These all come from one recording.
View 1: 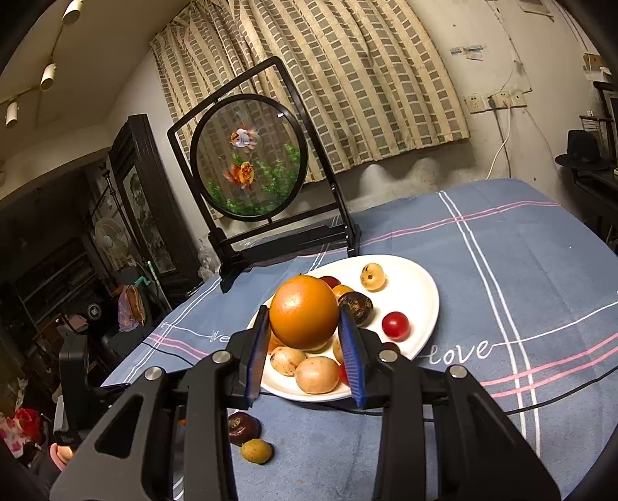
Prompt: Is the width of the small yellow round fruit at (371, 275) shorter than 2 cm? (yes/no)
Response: no

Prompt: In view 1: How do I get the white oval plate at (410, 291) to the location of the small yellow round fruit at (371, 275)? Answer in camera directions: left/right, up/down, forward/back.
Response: left 4.4 cm; up 1.8 cm; forward 3.8 cm

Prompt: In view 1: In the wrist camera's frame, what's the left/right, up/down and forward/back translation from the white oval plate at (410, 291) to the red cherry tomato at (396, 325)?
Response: left 4.3 cm; down 2.5 cm; back 6.1 cm

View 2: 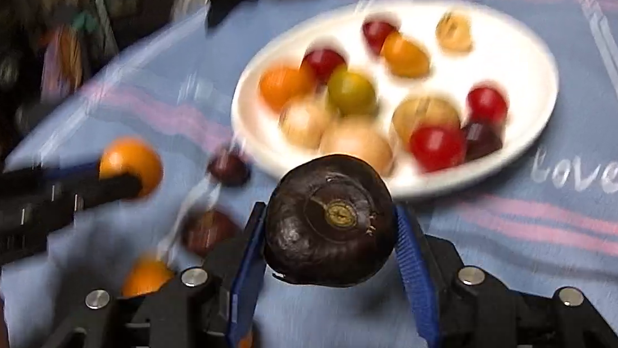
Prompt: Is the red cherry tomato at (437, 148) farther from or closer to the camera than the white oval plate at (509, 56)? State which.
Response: closer

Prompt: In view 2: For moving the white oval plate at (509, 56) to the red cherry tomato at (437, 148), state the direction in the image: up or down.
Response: down

